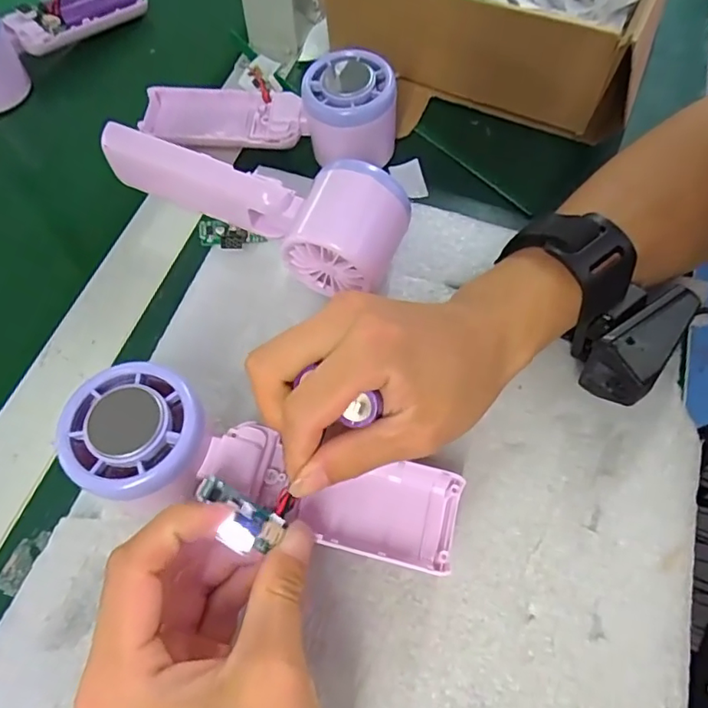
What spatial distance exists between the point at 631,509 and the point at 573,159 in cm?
23.5

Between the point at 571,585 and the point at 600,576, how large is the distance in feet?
0.045

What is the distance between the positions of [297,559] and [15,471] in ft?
0.551

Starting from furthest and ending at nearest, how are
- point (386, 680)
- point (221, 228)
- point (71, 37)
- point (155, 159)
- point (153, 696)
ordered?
point (71, 37), point (221, 228), point (155, 159), point (386, 680), point (153, 696)

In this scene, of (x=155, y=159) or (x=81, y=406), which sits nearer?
(x=81, y=406)

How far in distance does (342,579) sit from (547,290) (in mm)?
162

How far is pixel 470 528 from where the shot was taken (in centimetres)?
25.3

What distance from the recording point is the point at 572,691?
22.1cm

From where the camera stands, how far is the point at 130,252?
33.2 centimetres

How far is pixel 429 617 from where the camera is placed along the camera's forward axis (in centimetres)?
23.7

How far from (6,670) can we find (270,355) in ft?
0.560

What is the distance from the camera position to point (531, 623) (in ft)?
0.770

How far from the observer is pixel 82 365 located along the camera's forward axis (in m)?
0.302

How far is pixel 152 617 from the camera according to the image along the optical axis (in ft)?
0.552

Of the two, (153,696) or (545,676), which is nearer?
(153,696)

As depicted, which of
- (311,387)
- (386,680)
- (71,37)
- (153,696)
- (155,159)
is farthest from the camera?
(71,37)

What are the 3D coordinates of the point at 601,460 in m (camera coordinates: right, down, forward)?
(0.121, 0.052, 0.266)

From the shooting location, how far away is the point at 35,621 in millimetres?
233

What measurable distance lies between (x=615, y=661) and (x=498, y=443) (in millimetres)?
102

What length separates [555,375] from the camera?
0.947ft

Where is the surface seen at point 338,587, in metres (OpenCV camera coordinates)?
(-0.007, 0.104, 0.242)

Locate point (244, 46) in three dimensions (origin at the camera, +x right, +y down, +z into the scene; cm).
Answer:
(-8.3, -23.2, 41.1)

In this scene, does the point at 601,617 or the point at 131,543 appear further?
the point at 601,617
